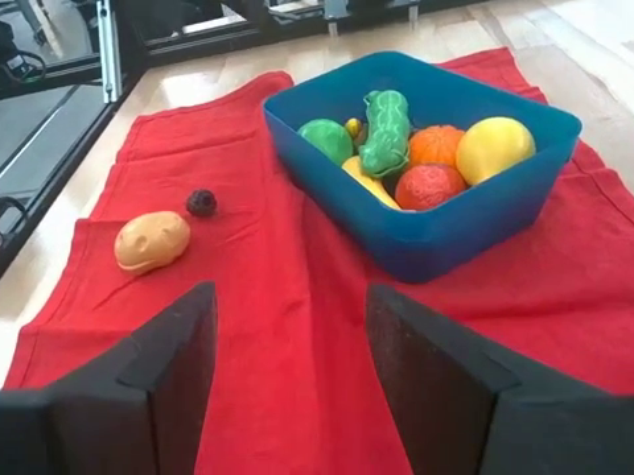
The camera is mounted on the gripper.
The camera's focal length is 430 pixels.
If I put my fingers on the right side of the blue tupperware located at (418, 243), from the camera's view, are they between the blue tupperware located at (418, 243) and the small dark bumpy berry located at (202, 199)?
no
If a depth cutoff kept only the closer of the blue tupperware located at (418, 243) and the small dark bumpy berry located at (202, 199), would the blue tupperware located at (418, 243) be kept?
yes
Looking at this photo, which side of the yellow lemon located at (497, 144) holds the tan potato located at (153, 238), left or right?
left
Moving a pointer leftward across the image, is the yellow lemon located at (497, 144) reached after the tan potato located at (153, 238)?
no
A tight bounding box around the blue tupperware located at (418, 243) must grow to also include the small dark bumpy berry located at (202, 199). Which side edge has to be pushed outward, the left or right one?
left
